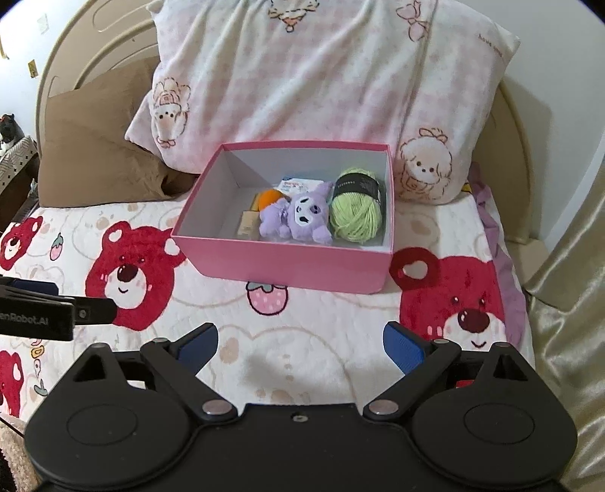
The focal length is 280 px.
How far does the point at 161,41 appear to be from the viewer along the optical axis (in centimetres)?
35.2

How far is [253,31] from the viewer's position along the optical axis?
1.080 feet

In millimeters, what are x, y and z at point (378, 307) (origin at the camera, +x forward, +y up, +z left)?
(364, -58, -105)

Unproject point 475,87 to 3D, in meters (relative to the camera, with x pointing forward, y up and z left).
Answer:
(0.305, 0.269, -0.269)

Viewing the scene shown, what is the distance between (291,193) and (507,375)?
415 mm

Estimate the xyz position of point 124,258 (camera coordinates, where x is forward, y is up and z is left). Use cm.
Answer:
(46.0, 1.0, 33.0)

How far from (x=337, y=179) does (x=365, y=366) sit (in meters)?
0.300

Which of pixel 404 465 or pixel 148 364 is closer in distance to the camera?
pixel 404 465

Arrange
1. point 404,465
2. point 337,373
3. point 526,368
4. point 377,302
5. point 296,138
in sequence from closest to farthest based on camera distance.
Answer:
point 404,465 < point 526,368 < point 337,373 < point 377,302 < point 296,138

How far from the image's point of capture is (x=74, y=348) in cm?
35.2

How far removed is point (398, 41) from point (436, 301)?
38.2 cm

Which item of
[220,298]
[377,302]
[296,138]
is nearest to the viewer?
[377,302]

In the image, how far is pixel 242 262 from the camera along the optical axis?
1.198 feet

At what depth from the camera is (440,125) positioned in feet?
1.185

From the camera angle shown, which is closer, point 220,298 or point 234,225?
point 220,298

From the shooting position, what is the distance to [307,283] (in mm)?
380

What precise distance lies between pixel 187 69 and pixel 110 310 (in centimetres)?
42.7

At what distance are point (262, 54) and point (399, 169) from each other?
0.292 metres

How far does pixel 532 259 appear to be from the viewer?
0.614m

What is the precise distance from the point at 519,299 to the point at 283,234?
14.58 inches

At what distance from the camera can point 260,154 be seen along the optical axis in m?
0.444

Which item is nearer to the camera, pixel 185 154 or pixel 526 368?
pixel 526 368

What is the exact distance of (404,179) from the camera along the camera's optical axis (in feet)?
1.409
